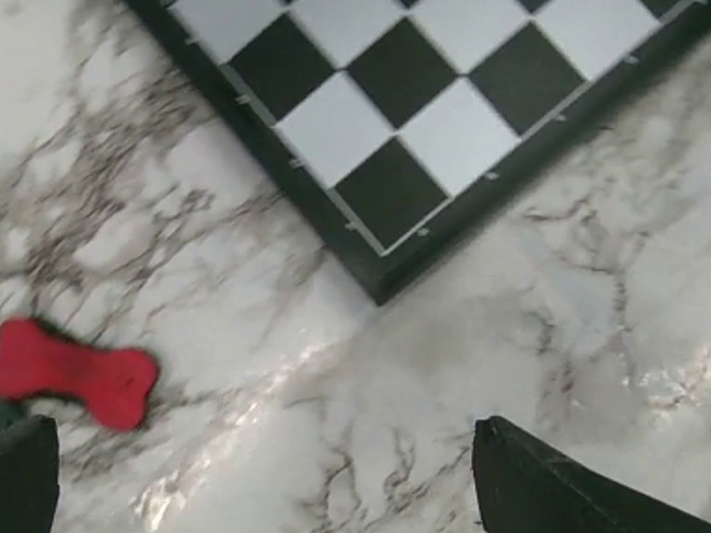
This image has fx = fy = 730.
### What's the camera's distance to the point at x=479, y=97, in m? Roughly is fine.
0.31 m

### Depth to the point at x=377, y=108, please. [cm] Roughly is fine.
31 cm

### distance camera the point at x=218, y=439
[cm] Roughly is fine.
32 cm

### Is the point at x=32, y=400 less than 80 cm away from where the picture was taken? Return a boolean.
true

